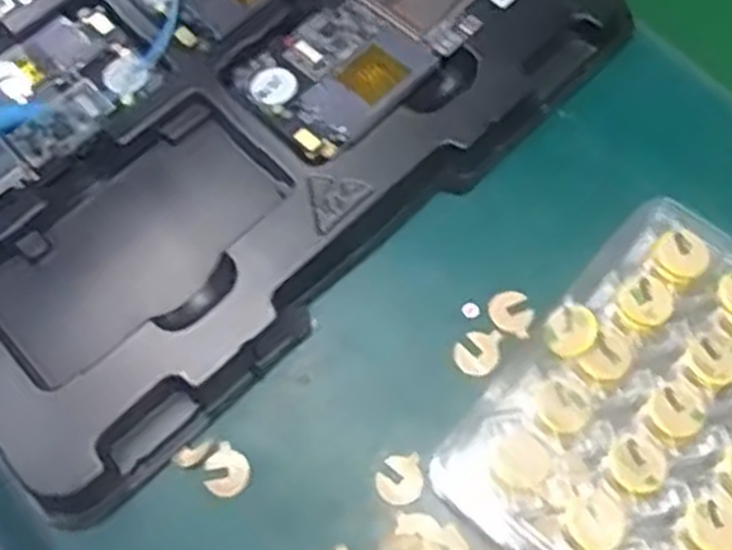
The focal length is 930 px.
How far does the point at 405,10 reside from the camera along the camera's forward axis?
1.401ft

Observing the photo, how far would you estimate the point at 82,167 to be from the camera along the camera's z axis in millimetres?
420

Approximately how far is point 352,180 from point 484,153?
0.059 m

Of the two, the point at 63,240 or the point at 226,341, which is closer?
the point at 226,341

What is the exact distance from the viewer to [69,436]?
0.357 metres

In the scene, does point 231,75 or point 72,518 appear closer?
point 72,518

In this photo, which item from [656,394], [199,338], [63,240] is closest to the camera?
[656,394]

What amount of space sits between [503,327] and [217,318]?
0.116 metres

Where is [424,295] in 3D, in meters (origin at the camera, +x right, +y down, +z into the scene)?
(0.025, 0.009, 0.393)

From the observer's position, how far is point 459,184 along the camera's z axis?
40.3 cm

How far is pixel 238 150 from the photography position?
41.1 cm

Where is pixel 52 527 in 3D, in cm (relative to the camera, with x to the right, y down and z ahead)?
(-12.5, 10.0, 37.4)

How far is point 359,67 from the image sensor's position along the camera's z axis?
0.416 m

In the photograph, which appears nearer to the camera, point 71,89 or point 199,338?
point 199,338

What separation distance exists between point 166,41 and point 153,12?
2.3cm

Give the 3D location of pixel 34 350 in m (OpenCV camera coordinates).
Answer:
(-0.135, 0.031, 0.382)

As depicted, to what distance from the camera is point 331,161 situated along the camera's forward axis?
0.397 m

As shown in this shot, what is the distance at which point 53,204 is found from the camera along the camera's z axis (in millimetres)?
412

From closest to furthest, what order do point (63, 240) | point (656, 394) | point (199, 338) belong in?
point (656, 394) < point (199, 338) < point (63, 240)

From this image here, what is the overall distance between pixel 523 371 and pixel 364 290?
8.1 centimetres

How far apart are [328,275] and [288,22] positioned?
0.127 m

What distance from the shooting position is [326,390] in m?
0.381

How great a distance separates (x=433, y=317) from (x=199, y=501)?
0.120m
